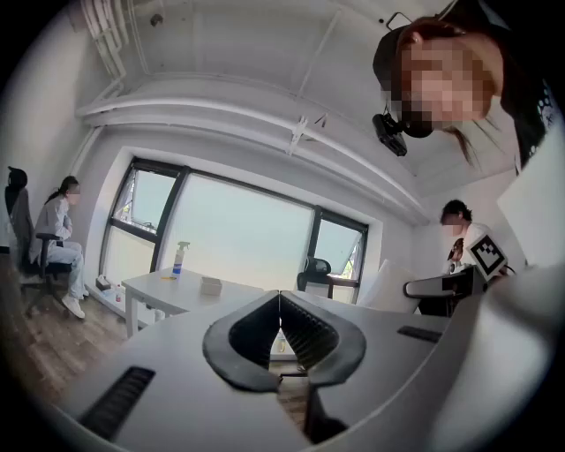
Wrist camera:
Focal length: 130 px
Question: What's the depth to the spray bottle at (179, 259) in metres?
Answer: 0.74 m

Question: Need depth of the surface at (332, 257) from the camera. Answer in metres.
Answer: 1.63 m

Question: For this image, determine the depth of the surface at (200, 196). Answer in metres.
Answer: 1.31 m

